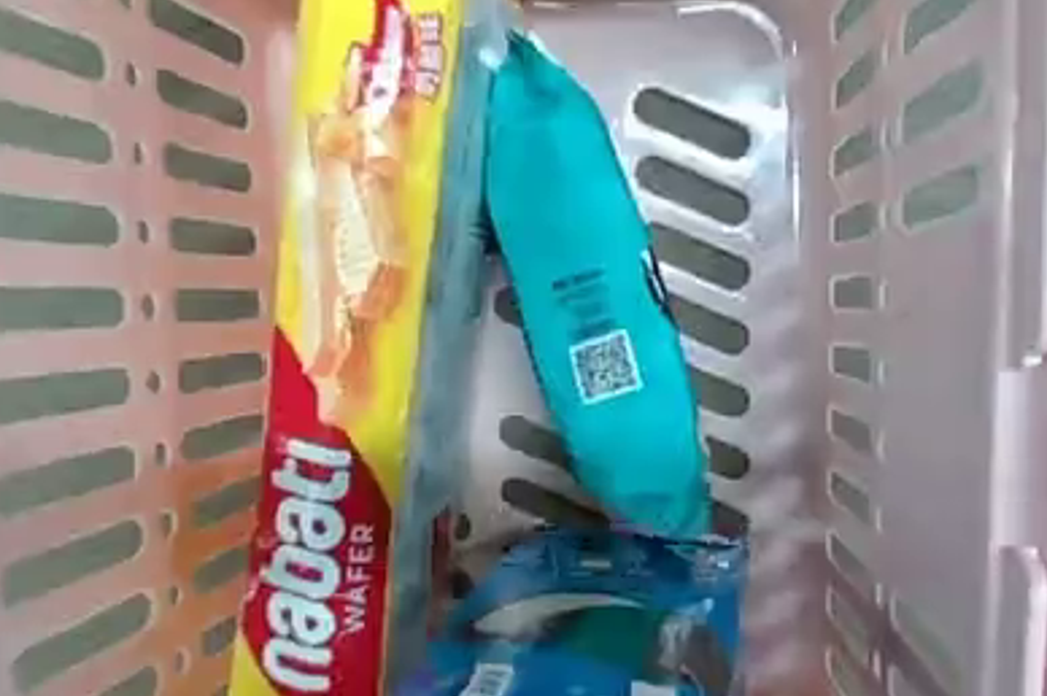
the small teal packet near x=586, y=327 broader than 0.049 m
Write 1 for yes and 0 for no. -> 0
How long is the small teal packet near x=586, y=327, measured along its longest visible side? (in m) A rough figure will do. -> 0.12 m
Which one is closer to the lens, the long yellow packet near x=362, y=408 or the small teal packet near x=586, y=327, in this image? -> the long yellow packet
